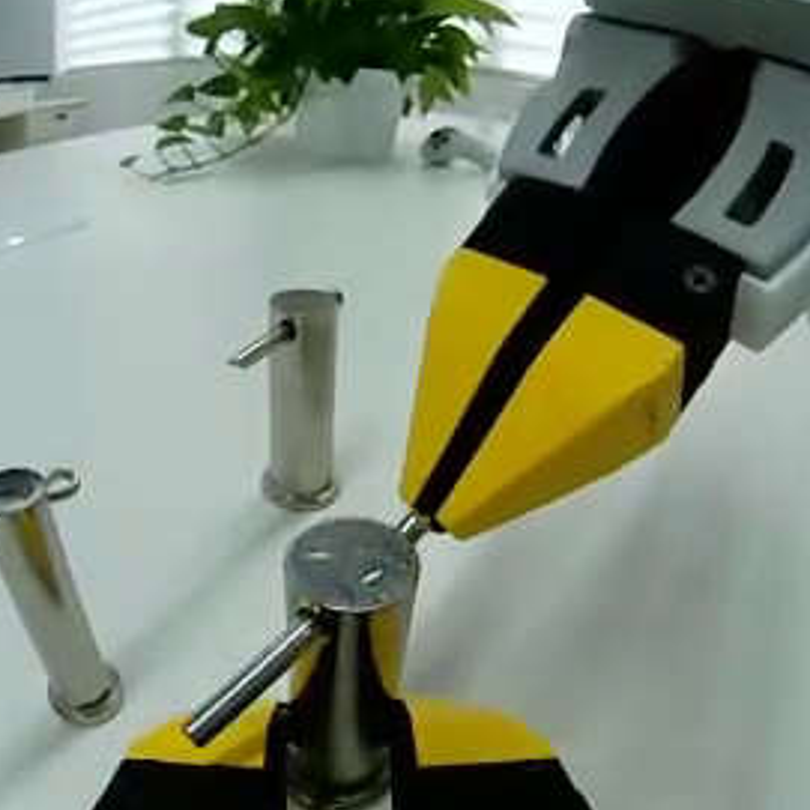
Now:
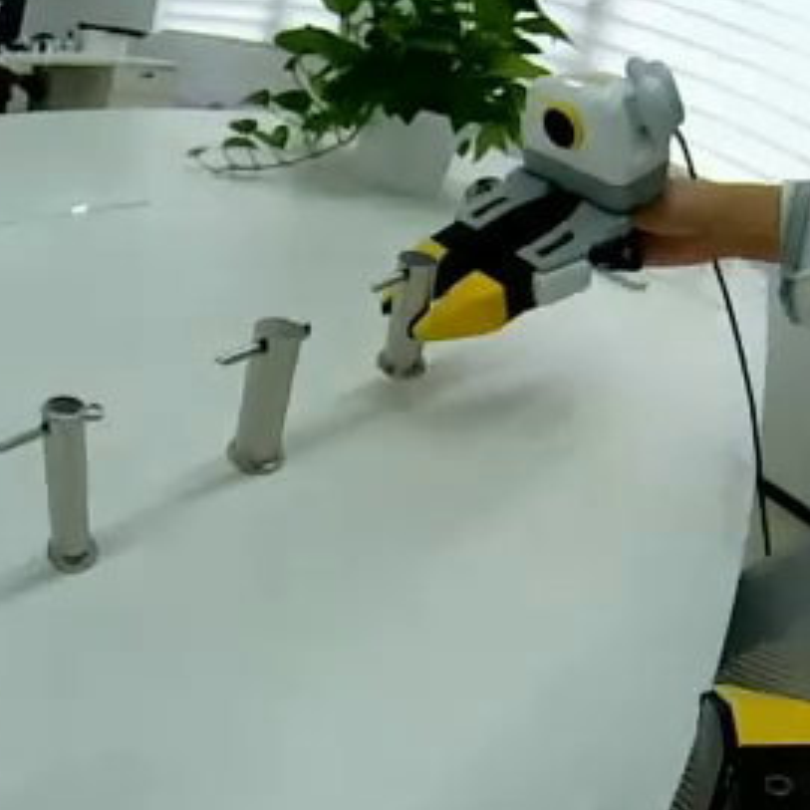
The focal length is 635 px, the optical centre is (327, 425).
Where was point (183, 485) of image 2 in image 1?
[218, 552]
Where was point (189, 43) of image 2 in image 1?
[96, 76]
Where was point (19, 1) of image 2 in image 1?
out of view
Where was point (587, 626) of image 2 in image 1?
[763, 600]
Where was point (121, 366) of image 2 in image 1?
[96, 413]
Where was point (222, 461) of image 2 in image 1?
[260, 505]
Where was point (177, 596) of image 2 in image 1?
hidden
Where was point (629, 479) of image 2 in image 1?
[722, 410]
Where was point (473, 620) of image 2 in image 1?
[646, 636]
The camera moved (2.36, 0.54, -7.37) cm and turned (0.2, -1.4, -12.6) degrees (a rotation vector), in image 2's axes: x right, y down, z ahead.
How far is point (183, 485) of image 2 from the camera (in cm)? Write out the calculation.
In image 1: (218, 552)
Lens distortion: small
With the camera's turn undone = (218, 552) rotated by (-0.2, 1.4, 12.6) degrees = (209, 529)
Disparity in y = 529 - 485 = 44 px
Pixels from centre = 529 - 425 = 104 px
Depth = (focal length × move down - pixels from centre × move ahead) / disparity = (635 × 0.54 - 104 × (-7.37)) / 44 = (342.9 - (-766.48)) / 44 = 1109.38 / 44 = 25.2 cm
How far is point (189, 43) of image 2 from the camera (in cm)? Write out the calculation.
In image 1: (96, 76)
Lens distortion: too large to triangulate
Depth ≈ 328.8 cm
